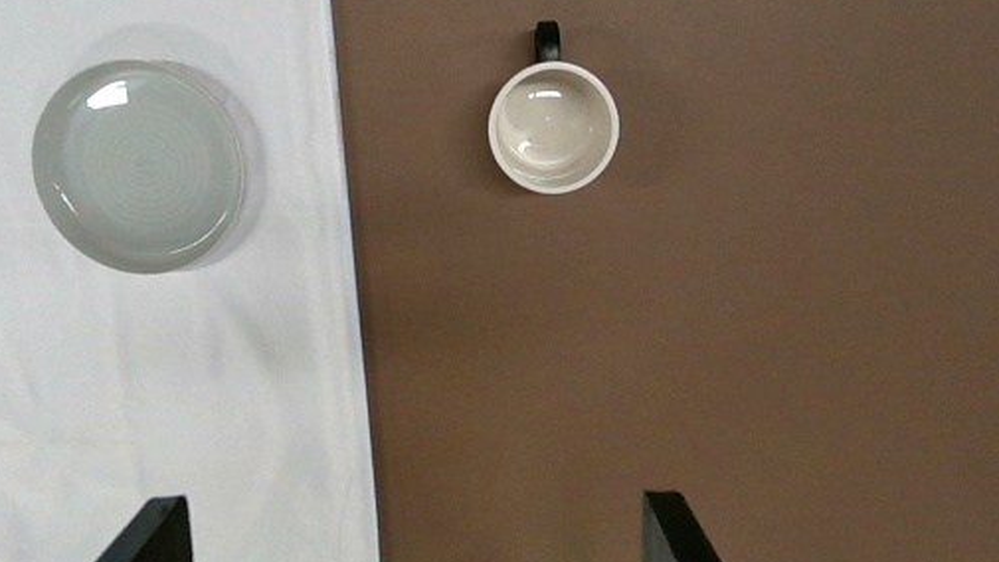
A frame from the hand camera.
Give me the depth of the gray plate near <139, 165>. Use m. 0.658 meters
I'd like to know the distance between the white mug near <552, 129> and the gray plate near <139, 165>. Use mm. 355 millimeters
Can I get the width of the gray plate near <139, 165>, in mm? 184 millimeters
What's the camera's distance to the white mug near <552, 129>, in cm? 63.2 centimeters
